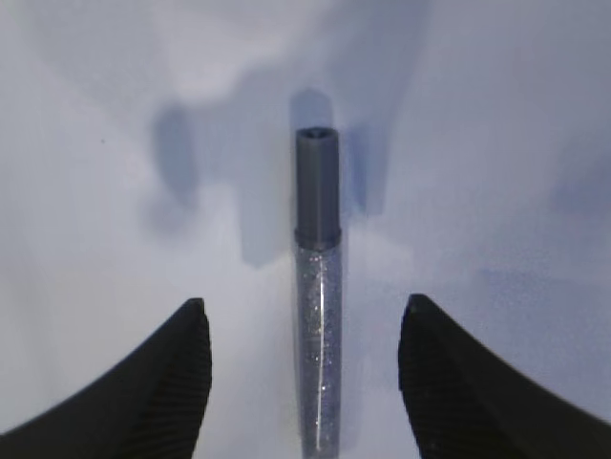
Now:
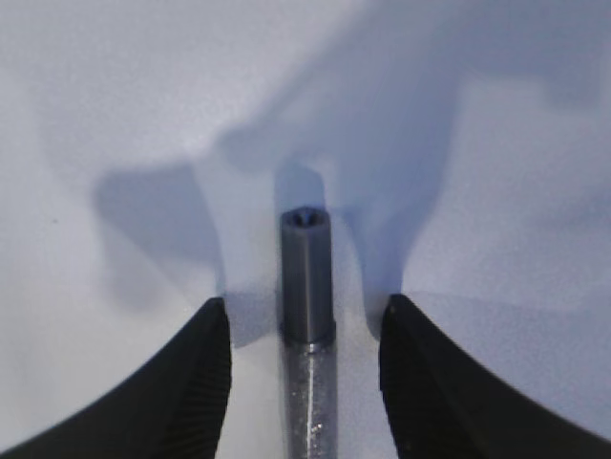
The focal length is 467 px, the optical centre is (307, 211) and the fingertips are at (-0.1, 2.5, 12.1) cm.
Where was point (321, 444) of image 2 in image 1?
[328, 336]
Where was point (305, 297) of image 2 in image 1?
[316, 200]
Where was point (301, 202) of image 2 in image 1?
[312, 122]
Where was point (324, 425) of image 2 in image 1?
[330, 319]
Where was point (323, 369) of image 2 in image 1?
[330, 266]
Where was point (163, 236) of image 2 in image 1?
[195, 156]
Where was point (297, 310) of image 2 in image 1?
[309, 212]
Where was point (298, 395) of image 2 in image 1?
[308, 290]
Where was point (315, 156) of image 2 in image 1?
[325, 83]
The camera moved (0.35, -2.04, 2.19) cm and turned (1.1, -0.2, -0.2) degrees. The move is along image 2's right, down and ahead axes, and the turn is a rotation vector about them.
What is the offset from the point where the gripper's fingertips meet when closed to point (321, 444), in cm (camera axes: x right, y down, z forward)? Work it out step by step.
Match in image 1: (328, 336)
Lens distortion: small
Corrected for the turn = (328, 336) rotated by (-1.1, 0.2, 0.2) degrees = (329, 346)
Shift in y = 346 - 444 = -98 px
Pixels from centre = 346 - 211 = 135 px
Depth = (focal length * move down - pixels from centre * move ahead) / shift = (467 * (-2.04) - 135 * 2.19) / (-98) = (-952.68 - 295.65) / (-98) = -1248.33 / (-98) = 12.7 cm
Right of the camera = (x - centre x) * depth / focal length = (321 - 307) * 12.7 / 467 = 0.4 cm
Down from the camera = (y - centre y) * depth / focal length = (444 - 211) * 12.7 / 467 = 6.3 cm
From the fingertips = (right, down, depth) - fingertips = (0.4, 6.3, 12.7) - (-0.1, 2.5, 12.1) = (0.5, 3.8, 0.6) cm
Between the fingers? no
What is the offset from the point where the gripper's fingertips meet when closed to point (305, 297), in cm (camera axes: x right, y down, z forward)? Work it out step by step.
Match in image 1: (316, 200)
Lens distortion: small
Corrected for the turn = (316, 200) rotated by (-1.1, 0.2, 0.2) degrees = (318, 209)
Shift in y = 209 - 297 = -88 px
Pixels from centre = 209 - 211 = -2 px
Depth = (focal length * move down - pixels from centre * move ahead) / shift = (467 * (-2.04) - (-2) * 2.19) / (-88) = (-952.68 - (-4.38)) / (-88) = -948.3 / (-88) = 10.8 cm
Right of the camera = (x - centre x) * depth / focal length = (305 - 307) * 10.8 / 467 = 0.0 cm
Down from the camera = (y - centre y) * depth / focal length = (297 - 211) * 10.8 / 467 = 2.0 cm
From the fingertips = (right, down, depth) - fingertips = (0.0, 2.0, 10.8) - (-0.1, 2.5, 12.1) = (0.1, -0.5, -1.3) cm
Between the fingers? maybe
